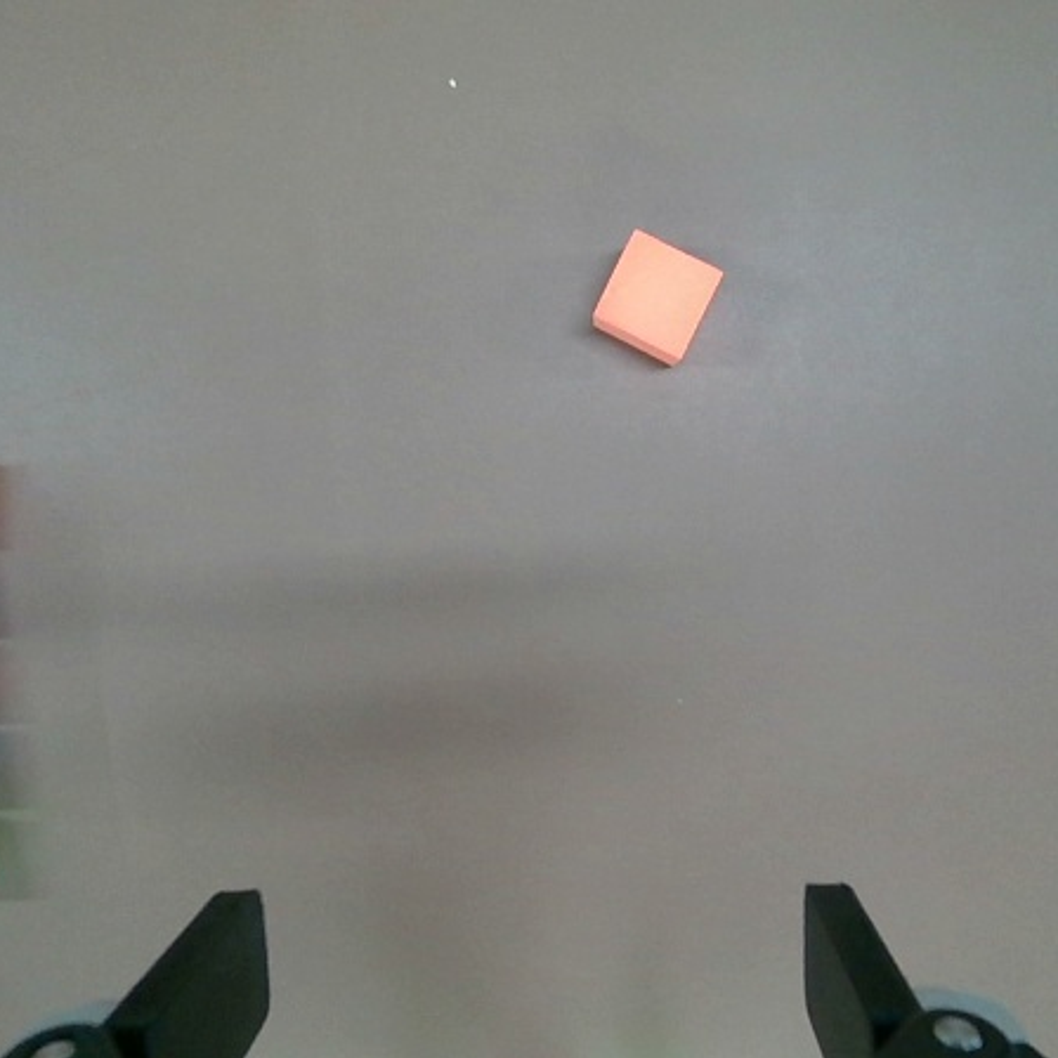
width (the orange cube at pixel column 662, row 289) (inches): 2.4
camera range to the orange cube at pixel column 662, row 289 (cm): 56.6
